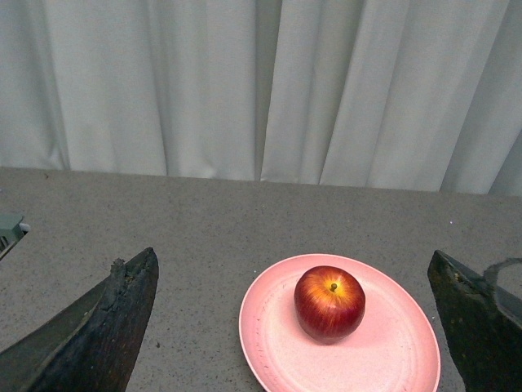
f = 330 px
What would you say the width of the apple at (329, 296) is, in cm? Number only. 7.8
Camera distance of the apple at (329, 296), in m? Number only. 0.355
